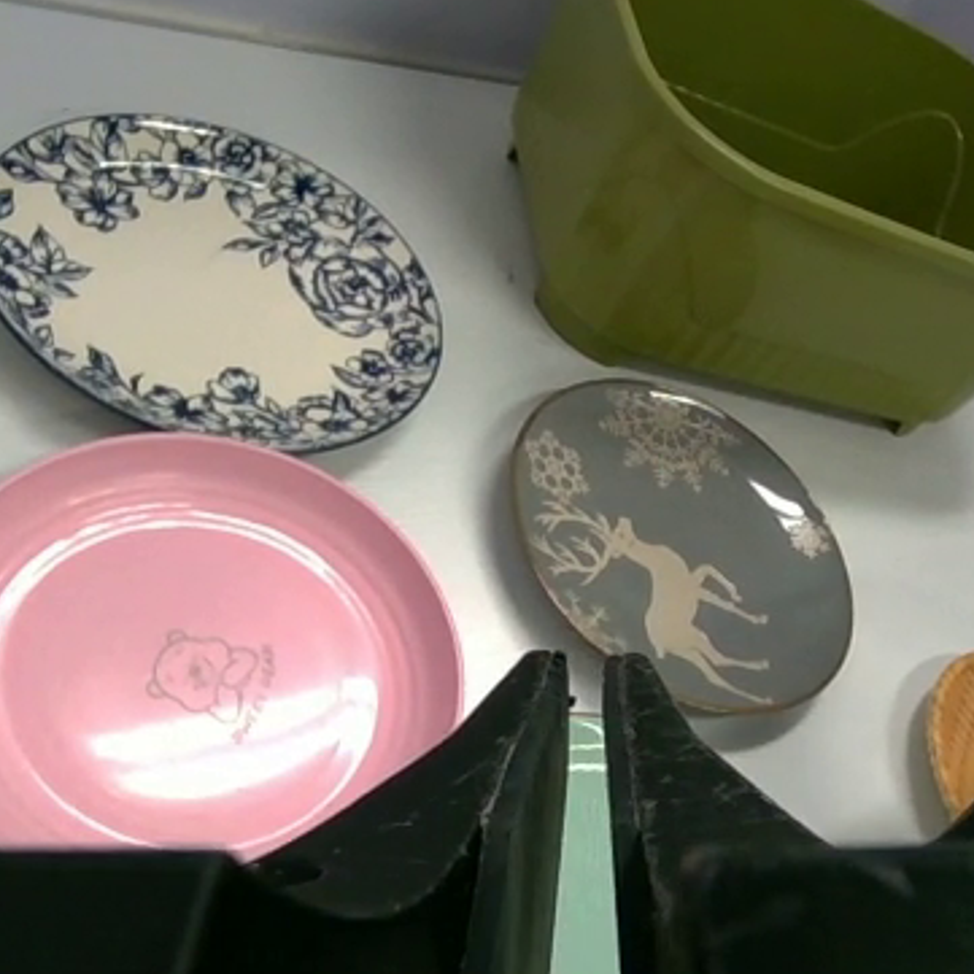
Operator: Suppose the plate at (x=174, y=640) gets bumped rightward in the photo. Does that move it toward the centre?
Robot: yes
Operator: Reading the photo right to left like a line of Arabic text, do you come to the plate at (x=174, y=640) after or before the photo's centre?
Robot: after
